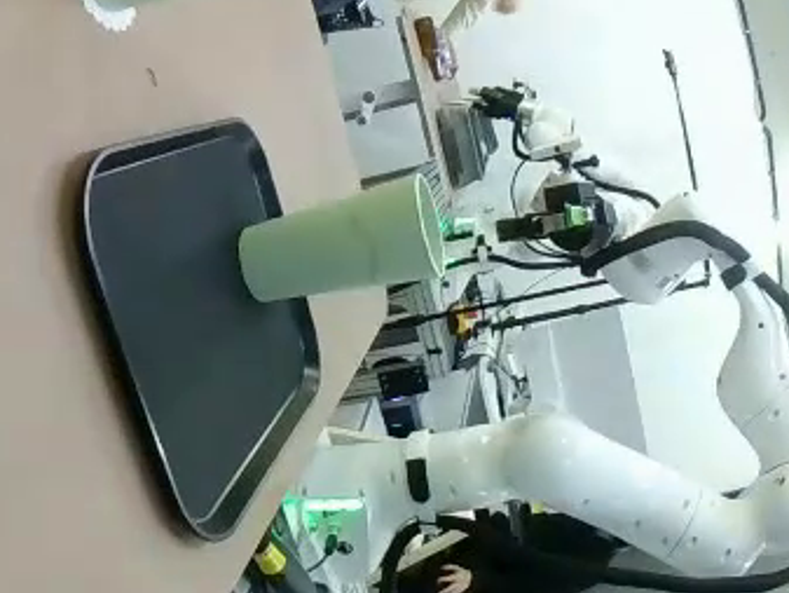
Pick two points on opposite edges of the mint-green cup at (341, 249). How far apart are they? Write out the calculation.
Actual span ≈ 6.9 cm
Edges: (332, 202), (349, 287)
Span in pixels = sqrt((349 - 332)^2 + (287 - 202)^2) = 87 px
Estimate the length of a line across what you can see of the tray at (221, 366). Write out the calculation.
Actual span ≈ 26.0 cm
Edges: (155, 140), (254, 491)
Span in pixels = sqrt((254 - 155)^2 + (491 - 140)^2) = 365 px
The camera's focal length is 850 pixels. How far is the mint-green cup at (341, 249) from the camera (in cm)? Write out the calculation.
Distance = focal length * actual span / span in pixels = 850 * 6.9 / 87 = 67.4 cm
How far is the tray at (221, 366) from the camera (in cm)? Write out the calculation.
Distance = focal length * actual span / span in pixels = 850 * 26.0 / 365 = 60.5 cm
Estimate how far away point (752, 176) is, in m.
3.68
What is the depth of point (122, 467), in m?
0.47
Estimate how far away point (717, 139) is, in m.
3.59
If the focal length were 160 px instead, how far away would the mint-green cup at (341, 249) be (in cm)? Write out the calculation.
Distance = focal length * actual span / span in pixels = 160 * 6.9 / 87 = 12.7 cm
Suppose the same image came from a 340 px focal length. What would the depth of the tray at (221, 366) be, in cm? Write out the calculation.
Distance = focal length * actual span / span in pixels = 340 * 26.0 / 365 = 24.2 cm
